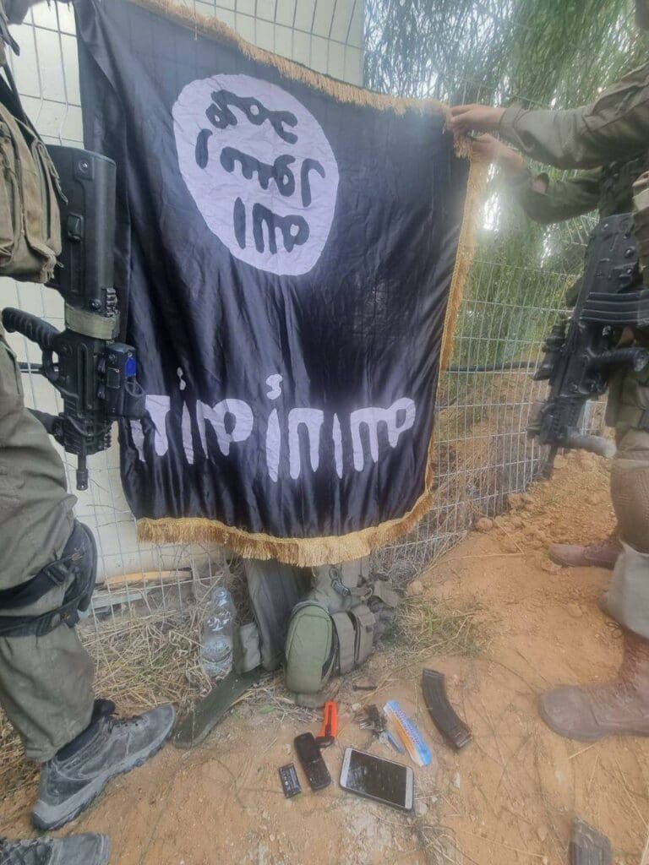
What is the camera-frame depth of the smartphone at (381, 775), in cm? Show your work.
Opposite edges: (341, 767), (413, 792)
Real size across the line of sight ≈ 23.4 cm
Size in the image = √((413 − 341)² + (792 − 767)²) = 76 px
Focal length ≈ 390 px
Depth = focal length × real size / size in the image = 390 × 23.4 / 76 = 120.1 cm
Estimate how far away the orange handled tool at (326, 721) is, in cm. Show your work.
Opposite edges: (334, 700), (323, 748)
Real size across the line of sight ≈ 16.5 cm
Size in the image = √((334 − 323)² + (748 − 700)²) = 49 px
Depth = focal length × real size / size in the image = 390 × 16.5 / 49 = 131.3 cm
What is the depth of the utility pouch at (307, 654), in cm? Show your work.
Opposite edges: (311, 601), (309, 696)
Real size across the line of sight ≈ 35.2 cm
Size in the image = √((311 − 309)² + (696 − 601)²) = 95 px
Depth = focal length × real size / size in the image = 390 × 35.2 / 95 = 144.5 cm
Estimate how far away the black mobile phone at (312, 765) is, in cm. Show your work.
Opposite edges: (301, 734), (322, 790)
Real size across the line of sight ≈ 18.6 cm
Size in the image = √((322 − 301)² + (790 − 734)²) = 60 px
Depth = focal length × real size / size in the image = 390 × 18.6 / 60 = 120.9 cm
